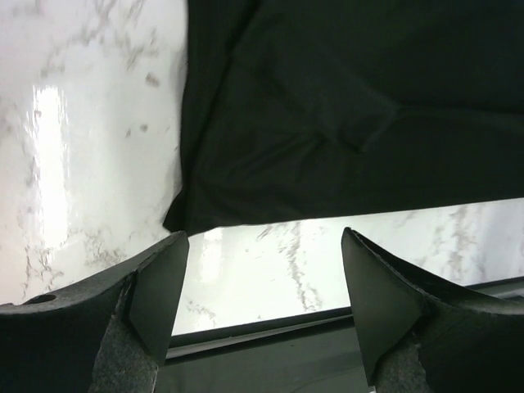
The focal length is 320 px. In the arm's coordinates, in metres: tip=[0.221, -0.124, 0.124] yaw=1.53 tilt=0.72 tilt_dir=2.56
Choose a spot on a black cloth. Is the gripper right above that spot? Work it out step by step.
Black cloth: at (328, 108)
Spot straight below the gripper: (201, 183)
Gap right in the image ≈ 0.118 m
Gap up in the image ≈ 0.057 m
Image right, in the arm's axes = (cos(yaw), sin(yaw)) = (cos(1.53), sin(1.53)) = (0.041, 0.999)
Image up, in the arm's axes = (-sin(yaw), cos(yaw)) = (-0.999, 0.041)
Move = gap right × image right + gap up × image up = 0.118 × (0.041, 0.999) + 0.057 × (-0.999, 0.041) = (-0.052, 0.120) m
Target = tip + move = (0.221, -0.124) + (-0.052, 0.120) = (0.169, -0.004) m
Length of the move = √((-0.052)² + 0.120²) = 0.131 m
Lined up (within 0.02 m)? 0.131 ≥ 0.02, so no
